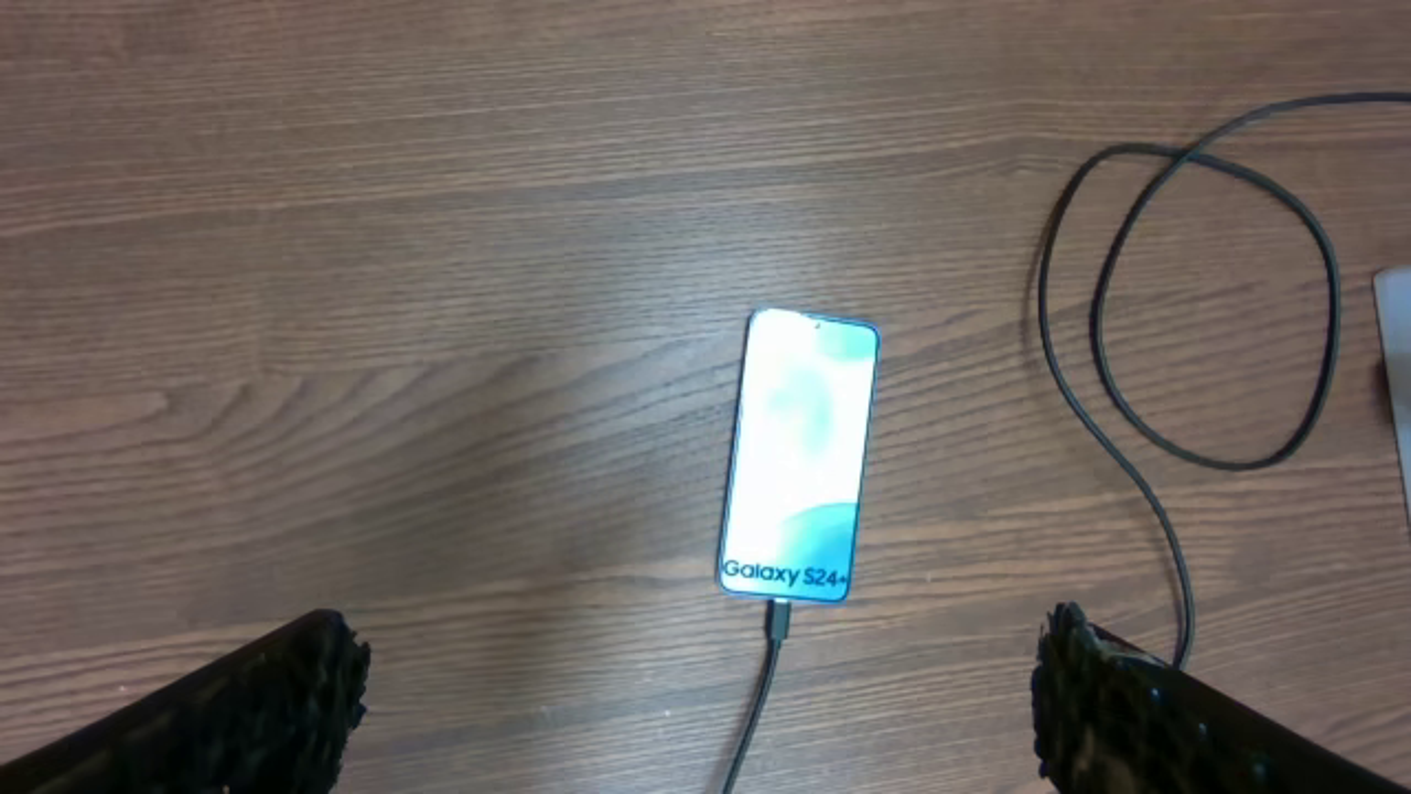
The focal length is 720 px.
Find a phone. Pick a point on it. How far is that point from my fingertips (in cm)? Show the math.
Where the fingertips would meet: at (700, 651), depth ~ 9.5 cm
Phone: at (810, 353), depth ~ 40.1 cm
Forward = object depth - fingertip depth = 40.1 - 9.5 = 30.6 cm
Right of the fingertips ~ 5.8 cm
Down from the fingertips ~ -5.8 cm
Distance = sqrt(forward**2 + right**2 + down**2) = sqrt(30.6**2 + 5.8**2 + (-5.8)**2) = 31.7 cm
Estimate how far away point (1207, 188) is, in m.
0.45
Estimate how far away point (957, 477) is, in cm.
42.2
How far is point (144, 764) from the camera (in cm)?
6.2
